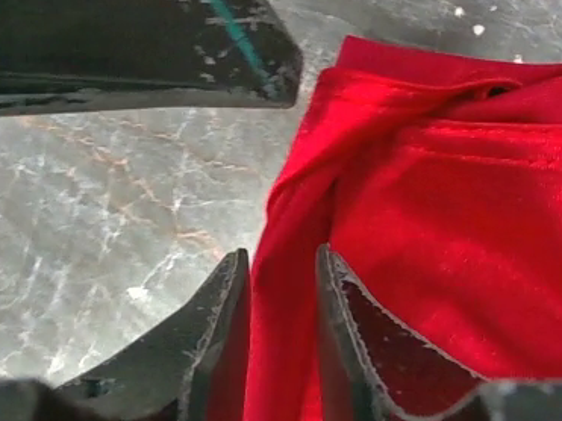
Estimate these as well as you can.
Question: how far past the surface at x=388, y=318 is the surface at x=494, y=188, depth-wise
Roughly is fine. Use a full sentence.
Answer: The surface at x=494, y=188 sits deeper in the scene than the surface at x=388, y=318, by 48 mm.

Question: What is the depth value of the surface at x=433, y=90? Roughly is fine. Use a full sentence.
Answer: The surface at x=433, y=90 sits 151 mm from the camera.

Question: Measure the surface at x=385, y=40 to the surface at x=359, y=147, straight line. Roughly is fine. Use a full sentence.
Answer: The distance of the surface at x=385, y=40 from the surface at x=359, y=147 is about 39 mm.

Question: How far is the surface at x=35, y=221 from where the picture was taken? Roughly is fine. Use a full sentence.
Answer: From the viewpoint of this photo, the surface at x=35, y=221 is 238 mm away.

